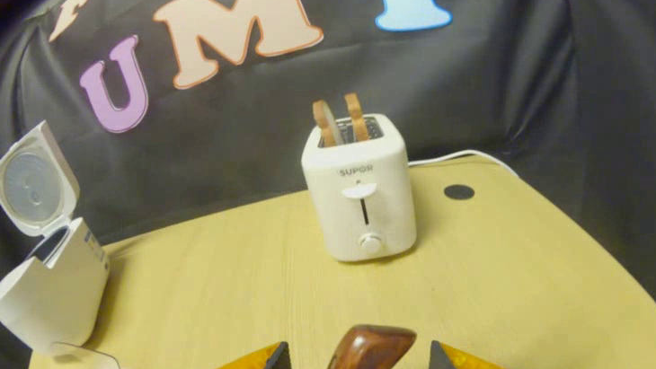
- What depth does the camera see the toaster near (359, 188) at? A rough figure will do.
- approximately 0.32 m
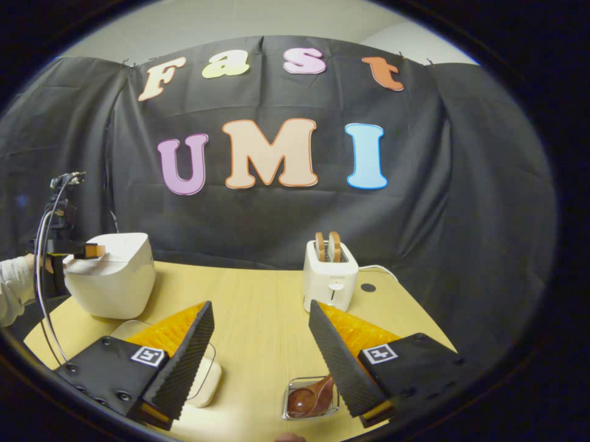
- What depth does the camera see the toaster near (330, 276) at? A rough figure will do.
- approximately 0.45 m
